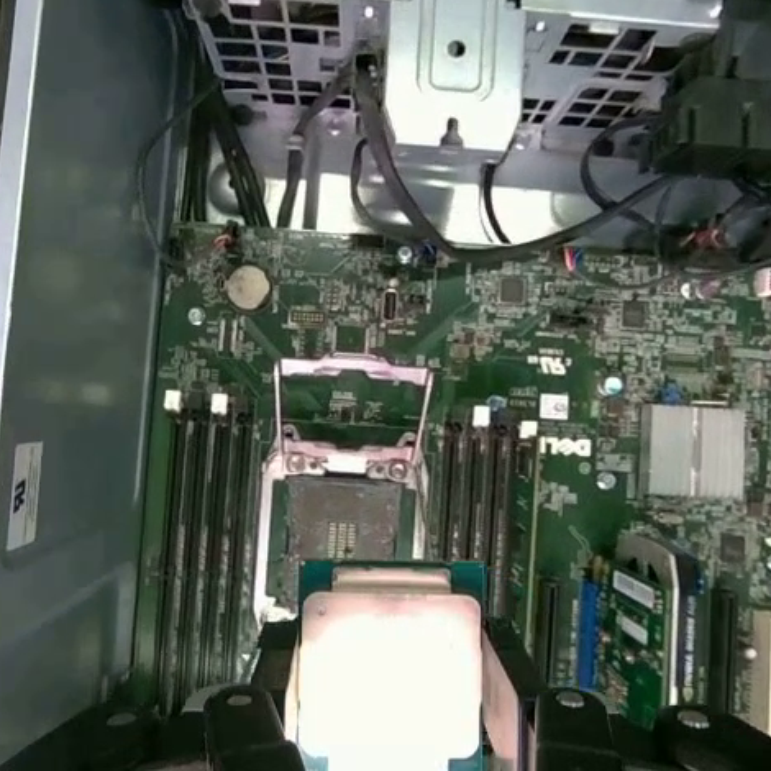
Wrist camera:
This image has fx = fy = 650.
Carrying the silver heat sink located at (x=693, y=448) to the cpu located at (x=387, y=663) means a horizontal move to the left in the frame.
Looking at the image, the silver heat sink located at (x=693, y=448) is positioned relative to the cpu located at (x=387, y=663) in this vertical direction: up.
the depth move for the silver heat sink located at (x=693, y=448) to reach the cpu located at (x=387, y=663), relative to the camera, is closer
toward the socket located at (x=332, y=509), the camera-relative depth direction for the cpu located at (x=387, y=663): farther
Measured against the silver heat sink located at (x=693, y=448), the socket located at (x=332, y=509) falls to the left in the image.
